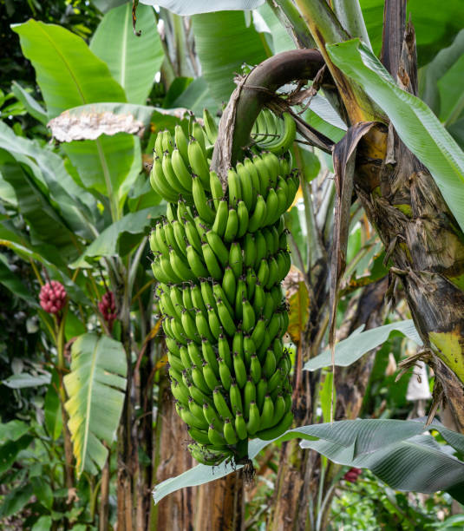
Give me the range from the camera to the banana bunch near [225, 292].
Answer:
2.03 m
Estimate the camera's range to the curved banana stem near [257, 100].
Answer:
2.01 m
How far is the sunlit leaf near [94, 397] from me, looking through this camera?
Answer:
3.24 m
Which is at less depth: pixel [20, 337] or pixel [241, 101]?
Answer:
pixel [241, 101]
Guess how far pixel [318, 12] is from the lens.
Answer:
2.00 m
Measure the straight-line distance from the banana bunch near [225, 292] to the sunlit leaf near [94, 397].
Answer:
1.42 m
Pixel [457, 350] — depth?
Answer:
1.98 m
